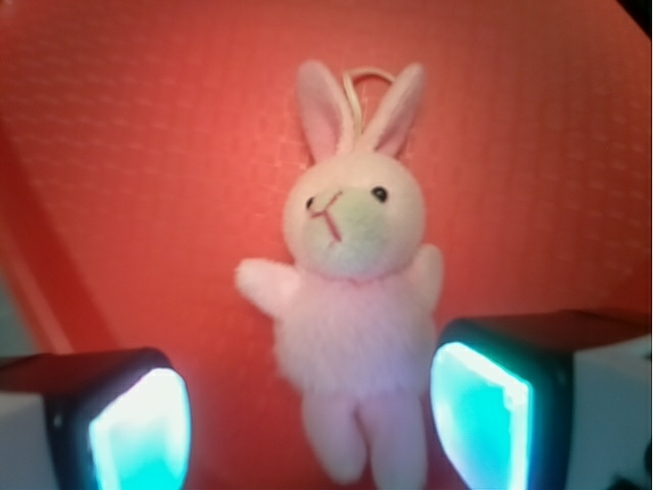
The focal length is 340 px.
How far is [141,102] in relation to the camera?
10.9cm

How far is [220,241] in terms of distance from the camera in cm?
10.5

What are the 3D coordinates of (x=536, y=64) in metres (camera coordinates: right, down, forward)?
(0.071, -0.058, 0.098)

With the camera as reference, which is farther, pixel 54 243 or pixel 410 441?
pixel 54 243

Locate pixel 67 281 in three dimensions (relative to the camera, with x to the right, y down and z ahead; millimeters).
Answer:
(-79, 10, 106)

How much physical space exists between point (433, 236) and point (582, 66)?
7.4 centimetres

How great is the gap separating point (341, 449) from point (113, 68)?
0.139 metres

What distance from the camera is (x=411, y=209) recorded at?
3.20 inches

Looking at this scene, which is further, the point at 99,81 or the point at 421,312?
the point at 99,81

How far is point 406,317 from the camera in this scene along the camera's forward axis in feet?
0.269

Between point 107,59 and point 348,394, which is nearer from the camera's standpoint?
point 348,394

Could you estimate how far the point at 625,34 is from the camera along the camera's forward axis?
9.5cm

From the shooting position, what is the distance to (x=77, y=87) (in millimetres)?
111

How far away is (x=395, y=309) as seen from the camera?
82 millimetres

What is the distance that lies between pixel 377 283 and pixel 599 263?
7.2 cm

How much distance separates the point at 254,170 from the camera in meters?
0.105

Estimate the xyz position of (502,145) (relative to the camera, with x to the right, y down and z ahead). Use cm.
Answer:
(5.8, -3.1, 9.8)

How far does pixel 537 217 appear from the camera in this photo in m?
0.097

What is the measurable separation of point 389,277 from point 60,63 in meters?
0.136

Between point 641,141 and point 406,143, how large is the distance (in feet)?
0.251

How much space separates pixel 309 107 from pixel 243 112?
0.079ft
